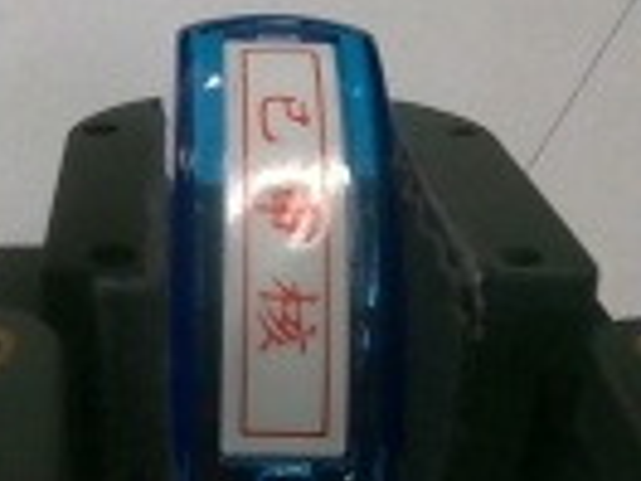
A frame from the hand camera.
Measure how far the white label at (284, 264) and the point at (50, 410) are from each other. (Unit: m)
0.035 meters
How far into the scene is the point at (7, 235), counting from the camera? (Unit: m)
0.155 meters
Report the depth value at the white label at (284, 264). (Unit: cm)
10.1 centimeters
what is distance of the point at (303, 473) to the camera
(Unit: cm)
10.0 centimeters
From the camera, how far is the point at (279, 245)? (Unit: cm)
10.2 centimeters
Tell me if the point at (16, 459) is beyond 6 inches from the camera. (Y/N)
N
